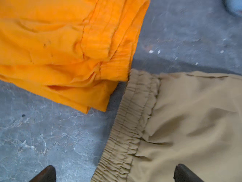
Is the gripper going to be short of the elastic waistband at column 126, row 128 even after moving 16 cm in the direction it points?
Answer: no
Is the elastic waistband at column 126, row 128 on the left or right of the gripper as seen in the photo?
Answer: right
